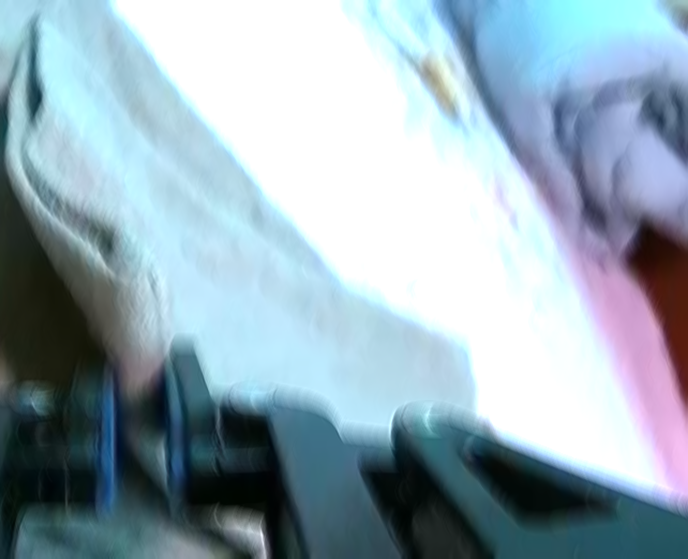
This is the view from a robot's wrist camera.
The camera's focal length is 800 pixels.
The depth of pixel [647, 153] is 115.4 cm.
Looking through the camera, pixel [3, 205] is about 18.9 cm away.
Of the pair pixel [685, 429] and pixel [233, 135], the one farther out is pixel [685, 429].
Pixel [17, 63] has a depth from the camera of 21.1 cm.
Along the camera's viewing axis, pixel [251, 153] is 38.9 cm out.
